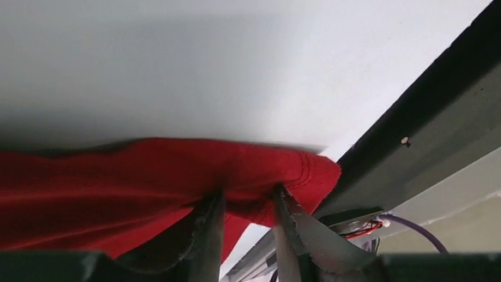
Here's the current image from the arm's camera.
Q: I need the distance between the fingertips and the maroon cloth seen at (103, 185).
A: about 6.5 cm
